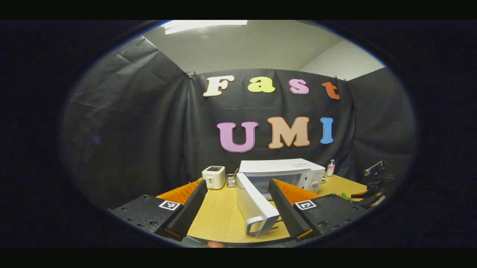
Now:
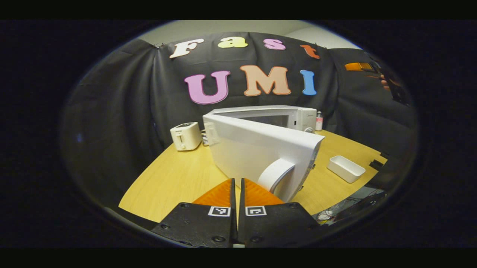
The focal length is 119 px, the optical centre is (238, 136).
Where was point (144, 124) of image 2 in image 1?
[175, 159]
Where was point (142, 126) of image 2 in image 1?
[173, 161]
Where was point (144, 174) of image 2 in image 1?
hidden
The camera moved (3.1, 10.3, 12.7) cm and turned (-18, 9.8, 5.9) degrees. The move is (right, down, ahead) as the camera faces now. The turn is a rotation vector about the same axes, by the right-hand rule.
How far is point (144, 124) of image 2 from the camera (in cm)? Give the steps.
Same point in image 1: (175, 159)
Lens distortion: too large to triangulate
Depth by eye ≈ 60.9 cm
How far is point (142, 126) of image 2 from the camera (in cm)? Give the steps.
Same point in image 1: (173, 161)
Lens distortion: too large to triangulate
Depth by eye ≈ 59.2 cm
